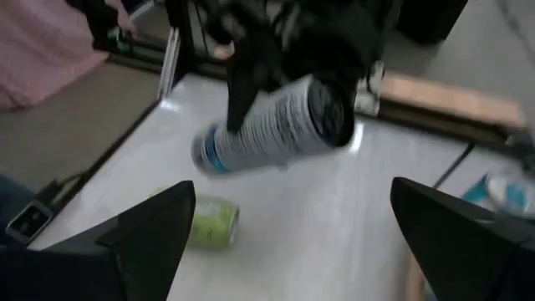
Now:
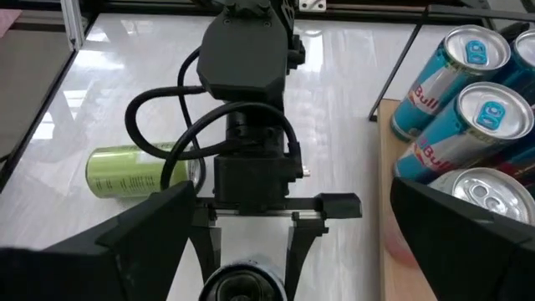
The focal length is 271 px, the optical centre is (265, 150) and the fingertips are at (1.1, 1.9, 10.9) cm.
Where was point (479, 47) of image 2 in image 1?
[520, 193]
